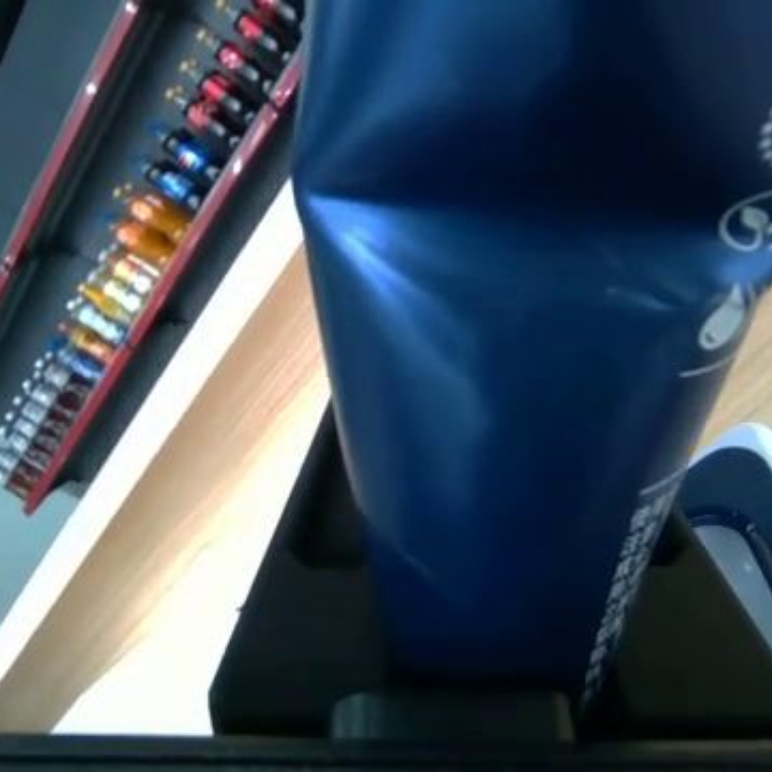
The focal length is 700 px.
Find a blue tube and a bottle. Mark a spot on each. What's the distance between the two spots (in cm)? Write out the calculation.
Blue tube: at (539, 281), depth ~ 4.9 cm
Bottle: at (183, 146), depth ~ 173.4 cm
Difference in the image plane ~ 81.7 cm
Depth difference = 173.4 - 4.9 = 168.5 cm
Distance = sqrt(difference in the image plane**2 + depth difference**2) = sqrt(81.7**2 + 168.5**2) = 187.3 cm
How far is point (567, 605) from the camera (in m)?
0.063
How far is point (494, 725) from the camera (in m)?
0.064
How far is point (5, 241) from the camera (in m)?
1.993
